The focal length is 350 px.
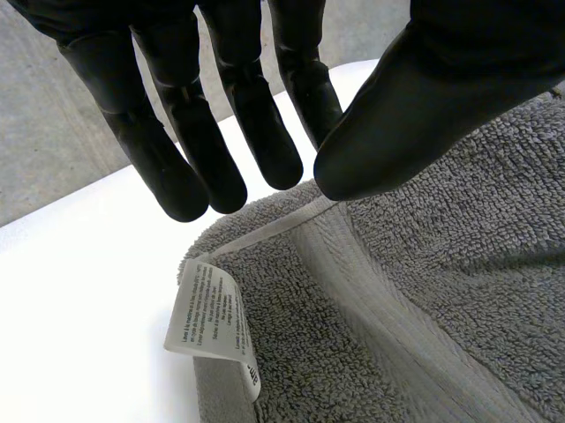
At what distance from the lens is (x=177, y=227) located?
42.3cm

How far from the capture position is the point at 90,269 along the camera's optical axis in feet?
1.279

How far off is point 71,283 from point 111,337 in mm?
115

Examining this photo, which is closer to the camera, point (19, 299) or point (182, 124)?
point (182, 124)

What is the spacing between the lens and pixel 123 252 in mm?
405

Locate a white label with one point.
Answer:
[216, 322]

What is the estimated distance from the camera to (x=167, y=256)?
382 mm

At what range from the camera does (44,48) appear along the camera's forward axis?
0.543 metres

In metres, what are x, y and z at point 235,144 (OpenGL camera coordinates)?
(-0.085, 0.125, -0.614)

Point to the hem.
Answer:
(274, 225)

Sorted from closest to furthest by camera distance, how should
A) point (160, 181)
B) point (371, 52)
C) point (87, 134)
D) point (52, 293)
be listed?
point (160, 181), point (52, 293), point (87, 134), point (371, 52)

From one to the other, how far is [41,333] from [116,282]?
7.6 cm

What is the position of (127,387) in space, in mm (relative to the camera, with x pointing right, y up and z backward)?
(-115, -128, -254)

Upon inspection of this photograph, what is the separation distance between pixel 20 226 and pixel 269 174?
559 millimetres

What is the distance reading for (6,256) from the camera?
0.455 m

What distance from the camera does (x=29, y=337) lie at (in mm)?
313

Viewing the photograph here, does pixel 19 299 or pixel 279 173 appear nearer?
pixel 279 173

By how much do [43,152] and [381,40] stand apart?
911mm

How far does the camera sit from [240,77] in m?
0.147
